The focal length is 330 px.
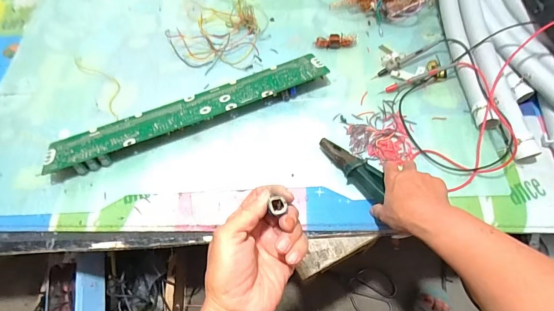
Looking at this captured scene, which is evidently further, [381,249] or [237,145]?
[381,249]

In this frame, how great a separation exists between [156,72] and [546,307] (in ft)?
2.154

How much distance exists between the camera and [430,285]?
668 millimetres

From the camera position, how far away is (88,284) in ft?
2.040

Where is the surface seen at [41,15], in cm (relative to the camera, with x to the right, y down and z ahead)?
(-53.5, -32.0, 74.7)

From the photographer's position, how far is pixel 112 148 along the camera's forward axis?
1.782 ft

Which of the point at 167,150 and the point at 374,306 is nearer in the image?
the point at 167,150

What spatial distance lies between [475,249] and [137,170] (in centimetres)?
49.4

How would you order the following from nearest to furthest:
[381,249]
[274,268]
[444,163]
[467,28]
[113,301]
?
[274,268] → [444,163] → [467,28] → [113,301] → [381,249]

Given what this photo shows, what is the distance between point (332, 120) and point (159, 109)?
31.6 centimetres

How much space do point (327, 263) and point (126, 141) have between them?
0.376 m

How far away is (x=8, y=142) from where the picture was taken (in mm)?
591

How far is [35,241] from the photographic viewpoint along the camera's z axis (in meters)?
0.520

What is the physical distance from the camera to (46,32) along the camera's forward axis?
719 millimetres

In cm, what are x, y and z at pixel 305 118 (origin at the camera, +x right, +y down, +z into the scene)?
(5.0, -6.5, 57.3)

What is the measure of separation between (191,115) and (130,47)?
0.798ft

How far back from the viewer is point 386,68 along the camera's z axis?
605mm

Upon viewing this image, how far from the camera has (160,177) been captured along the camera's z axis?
21.41 inches

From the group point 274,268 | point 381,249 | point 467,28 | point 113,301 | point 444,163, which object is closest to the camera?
point 274,268

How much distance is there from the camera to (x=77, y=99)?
625 millimetres

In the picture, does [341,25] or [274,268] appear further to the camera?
[341,25]

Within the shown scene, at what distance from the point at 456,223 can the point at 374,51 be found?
404 millimetres

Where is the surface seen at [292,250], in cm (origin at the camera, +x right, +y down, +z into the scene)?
(1.3, 8.5, 29.3)
